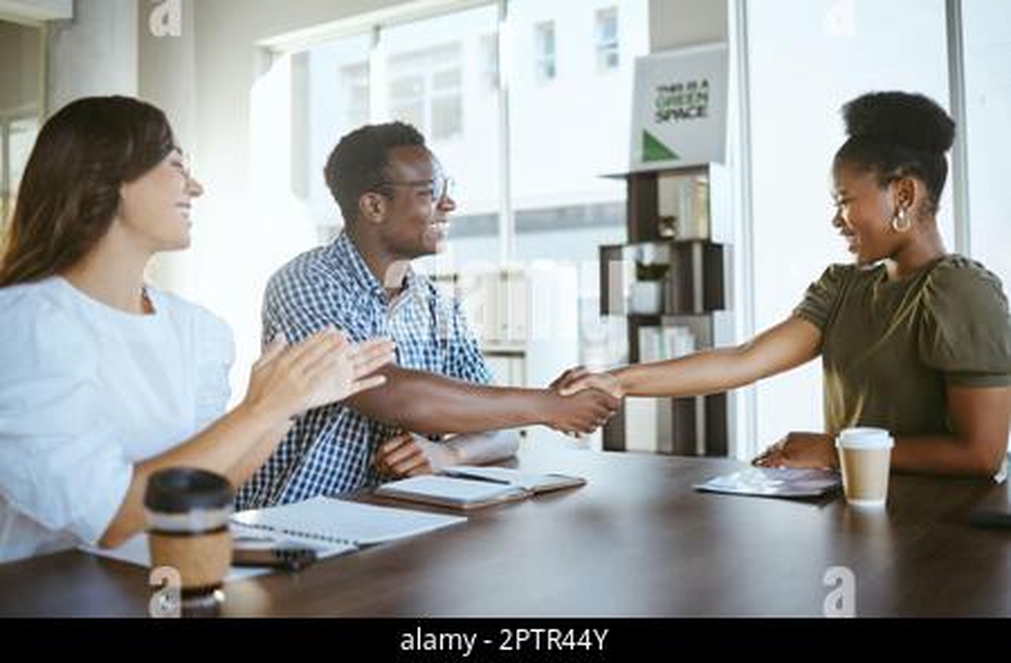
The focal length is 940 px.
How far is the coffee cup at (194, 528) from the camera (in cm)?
95.8
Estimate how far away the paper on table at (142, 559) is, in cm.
123.9
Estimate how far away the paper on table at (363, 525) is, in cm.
139.4
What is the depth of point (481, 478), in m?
1.78
